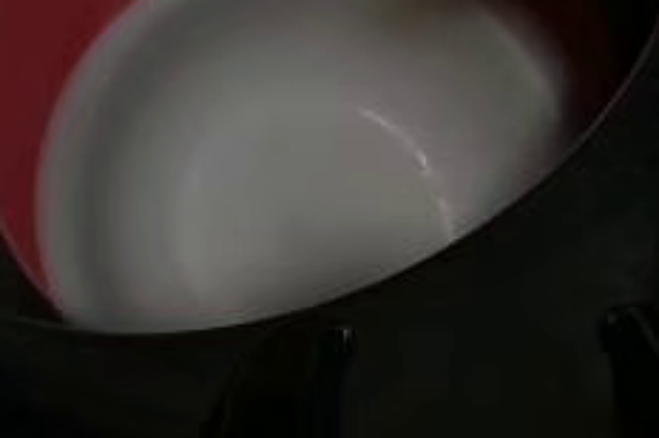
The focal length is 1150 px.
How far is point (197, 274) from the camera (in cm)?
30.8
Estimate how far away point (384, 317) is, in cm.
13.8
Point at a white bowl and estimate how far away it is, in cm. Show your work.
Pixel: (231, 109)
Edges: (38, 204), (539, 37)
Size in pixels = √((539 - 38)² + (204 - 37)²) = 528 px
Physical size ≈ 14.6 cm
Depth = focal length · physical size / size in pixels = 1150 · 14.6 / 528 = 31.8 cm
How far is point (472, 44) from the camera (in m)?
0.324
